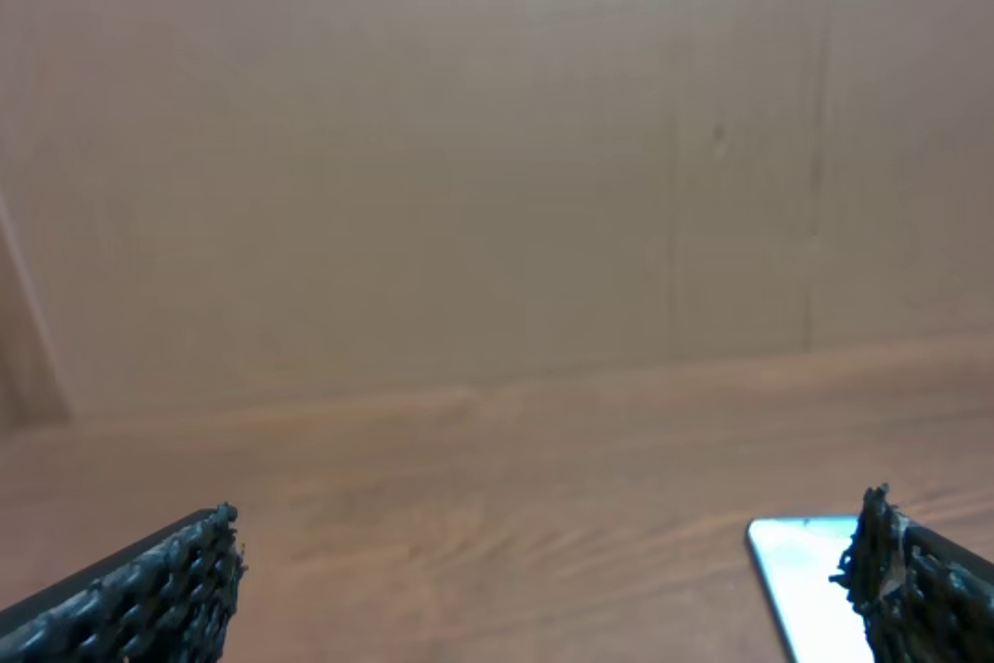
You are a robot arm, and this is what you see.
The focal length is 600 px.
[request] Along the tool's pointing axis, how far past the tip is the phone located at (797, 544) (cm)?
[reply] Something like 20 centimeters.
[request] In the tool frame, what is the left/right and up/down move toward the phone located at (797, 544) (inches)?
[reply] It's 7 inches to the right and 8 inches down.
